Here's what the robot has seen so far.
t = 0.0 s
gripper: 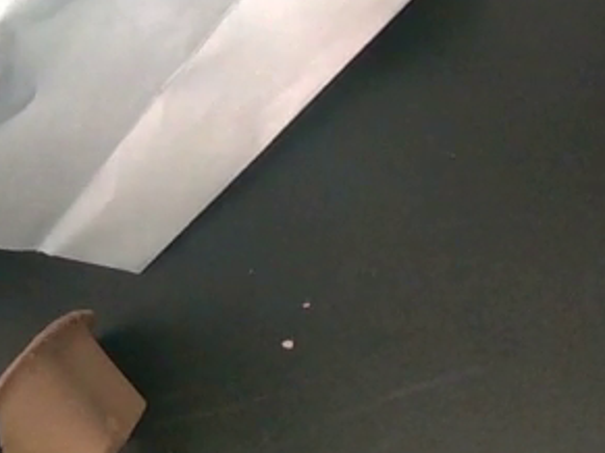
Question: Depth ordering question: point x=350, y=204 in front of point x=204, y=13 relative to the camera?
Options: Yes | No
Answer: No

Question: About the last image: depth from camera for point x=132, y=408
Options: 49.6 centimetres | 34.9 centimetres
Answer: 34.9 centimetres

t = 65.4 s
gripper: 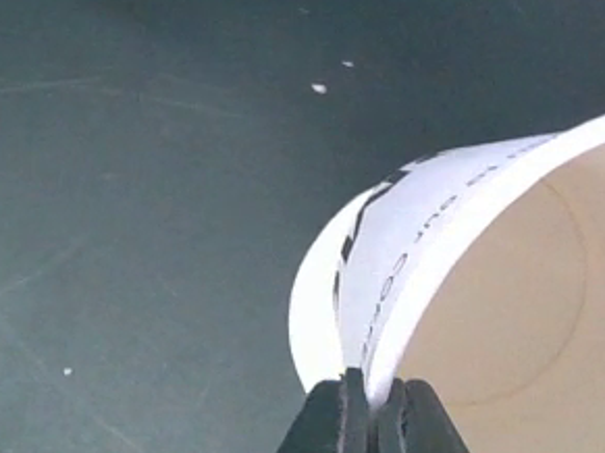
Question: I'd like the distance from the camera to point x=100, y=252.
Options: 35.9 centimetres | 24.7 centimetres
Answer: 35.9 centimetres

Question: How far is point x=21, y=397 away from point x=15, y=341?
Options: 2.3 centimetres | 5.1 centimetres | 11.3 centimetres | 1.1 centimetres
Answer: 2.3 centimetres

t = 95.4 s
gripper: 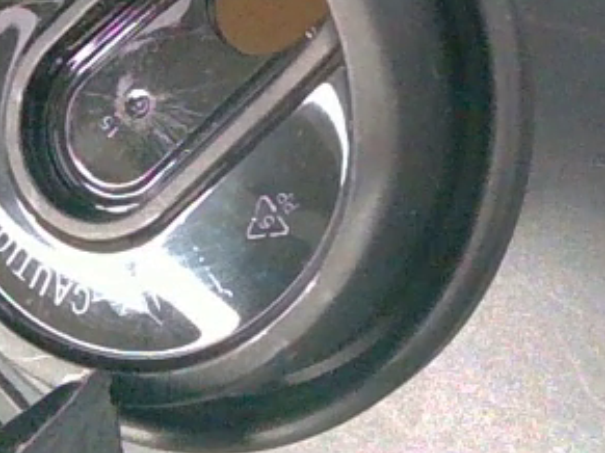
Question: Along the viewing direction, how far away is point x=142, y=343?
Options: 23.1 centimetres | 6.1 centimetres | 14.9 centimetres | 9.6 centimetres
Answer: 9.6 centimetres

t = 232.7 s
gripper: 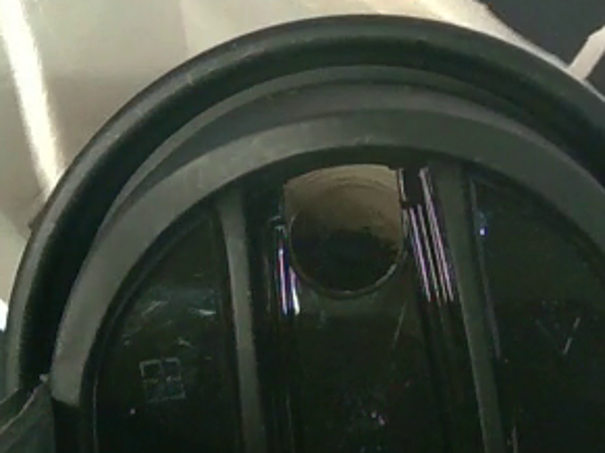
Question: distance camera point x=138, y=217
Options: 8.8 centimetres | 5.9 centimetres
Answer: 8.8 centimetres

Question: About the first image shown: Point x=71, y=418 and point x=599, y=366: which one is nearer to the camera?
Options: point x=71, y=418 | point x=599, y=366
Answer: point x=599, y=366

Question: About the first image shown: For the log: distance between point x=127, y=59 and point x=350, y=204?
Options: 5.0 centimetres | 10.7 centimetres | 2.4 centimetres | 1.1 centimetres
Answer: 10.7 centimetres

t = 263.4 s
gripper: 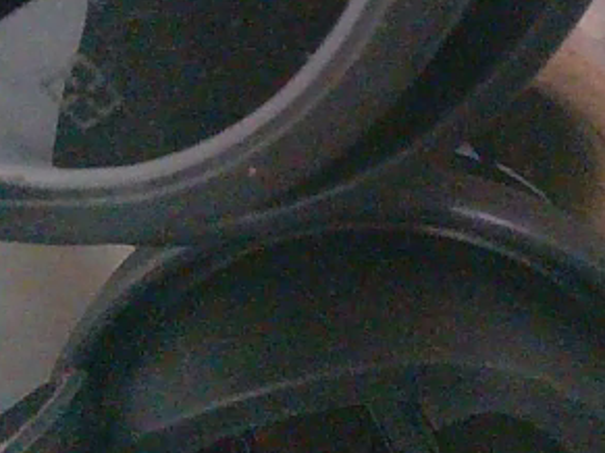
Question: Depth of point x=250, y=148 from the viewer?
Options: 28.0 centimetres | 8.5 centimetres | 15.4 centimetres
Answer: 8.5 centimetres

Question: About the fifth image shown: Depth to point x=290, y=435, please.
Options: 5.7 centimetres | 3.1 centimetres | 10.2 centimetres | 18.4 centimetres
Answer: 10.2 centimetres

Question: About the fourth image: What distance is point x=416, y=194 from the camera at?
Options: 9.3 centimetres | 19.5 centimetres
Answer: 9.3 centimetres

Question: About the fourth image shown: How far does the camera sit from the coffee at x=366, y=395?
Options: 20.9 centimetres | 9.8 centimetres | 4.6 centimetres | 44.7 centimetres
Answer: 9.8 centimetres

